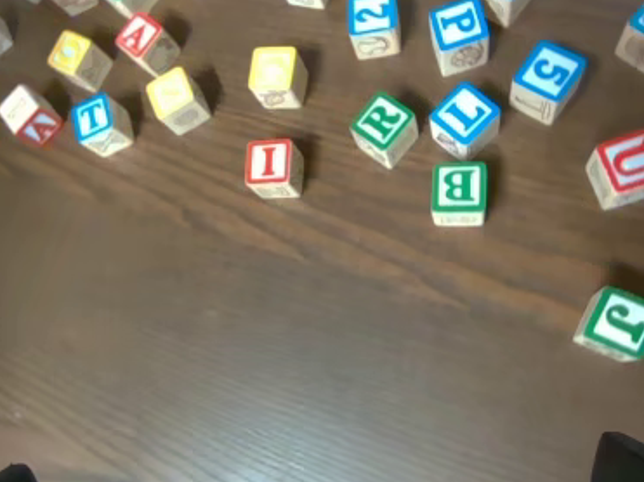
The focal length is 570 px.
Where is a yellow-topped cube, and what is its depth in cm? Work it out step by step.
Pixel: (278, 71)
Endpoints: (278, 47), (278, 108)
Span in pixels = 108 - 47 = 61 px
True span ~ 3.9 cm
Depth = focal length * true span / span in pixels = 570 * 3.9 / 61 = 36.4 cm
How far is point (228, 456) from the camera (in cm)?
37.2
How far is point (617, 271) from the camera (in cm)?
32.1
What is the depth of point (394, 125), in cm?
34.1
